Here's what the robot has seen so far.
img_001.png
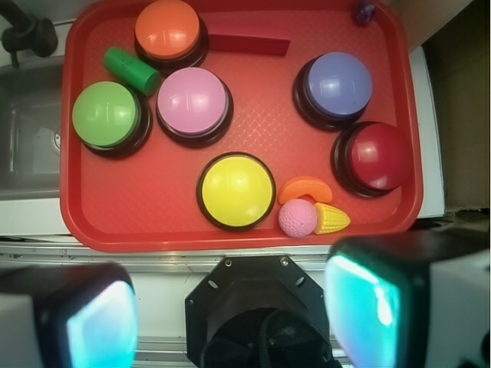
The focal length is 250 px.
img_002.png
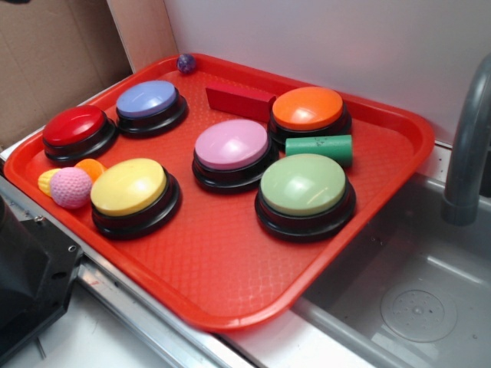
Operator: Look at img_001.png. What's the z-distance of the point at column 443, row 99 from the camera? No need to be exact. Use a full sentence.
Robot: The distance from the camera to the point at column 443, row 99 is 287 mm.
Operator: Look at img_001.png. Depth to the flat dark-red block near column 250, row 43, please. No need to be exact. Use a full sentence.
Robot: By my estimate, the flat dark-red block near column 250, row 43 is 280 mm from the camera.
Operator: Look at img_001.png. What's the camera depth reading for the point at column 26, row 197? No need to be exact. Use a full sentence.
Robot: Looking through the camera, the point at column 26, row 197 is about 310 mm away.
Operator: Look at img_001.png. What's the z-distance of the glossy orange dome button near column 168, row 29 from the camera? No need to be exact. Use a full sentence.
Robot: The glossy orange dome button near column 168, row 29 appears at a camera distance of 259 mm.
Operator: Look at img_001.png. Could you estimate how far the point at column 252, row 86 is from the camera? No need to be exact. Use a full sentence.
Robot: The distance between the lens and the point at column 252, row 86 is 294 mm.
